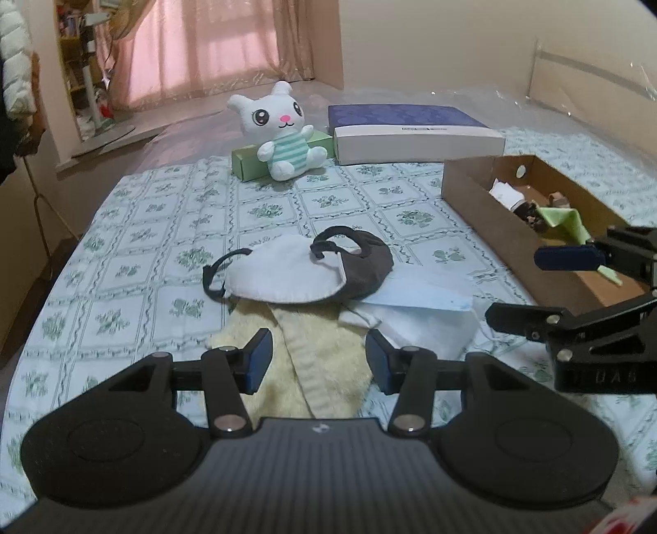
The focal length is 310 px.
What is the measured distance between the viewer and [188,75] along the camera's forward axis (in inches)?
62.53

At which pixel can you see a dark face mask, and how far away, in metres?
(361,263), 0.245 metres

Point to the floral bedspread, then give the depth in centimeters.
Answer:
(173, 214), 45.7 centimeters

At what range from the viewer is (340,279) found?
0.234m

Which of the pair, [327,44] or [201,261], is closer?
[201,261]

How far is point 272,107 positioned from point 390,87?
1057 mm

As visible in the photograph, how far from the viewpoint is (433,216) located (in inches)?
16.04

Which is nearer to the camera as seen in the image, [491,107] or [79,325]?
[79,325]

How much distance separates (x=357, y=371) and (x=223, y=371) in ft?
0.476

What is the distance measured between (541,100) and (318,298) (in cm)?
195.9

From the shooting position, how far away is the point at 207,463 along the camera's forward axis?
1.77 inches

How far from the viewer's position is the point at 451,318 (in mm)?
209

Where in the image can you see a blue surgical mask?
(415, 296)

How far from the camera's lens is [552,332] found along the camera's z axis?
0.112 meters

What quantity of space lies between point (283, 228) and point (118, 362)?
0.862 feet

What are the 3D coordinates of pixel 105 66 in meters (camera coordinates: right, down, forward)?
(-1.420, -1.279, 1.333)

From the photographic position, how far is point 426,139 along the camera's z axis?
0.528 m

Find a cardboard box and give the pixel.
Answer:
[481, 193]

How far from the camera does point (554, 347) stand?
106 mm

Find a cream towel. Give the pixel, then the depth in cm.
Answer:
(325, 366), 20.4 cm

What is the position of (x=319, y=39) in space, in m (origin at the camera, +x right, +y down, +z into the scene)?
(-0.006, -1.212, 1.368)

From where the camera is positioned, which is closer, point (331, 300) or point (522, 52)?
point (331, 300)
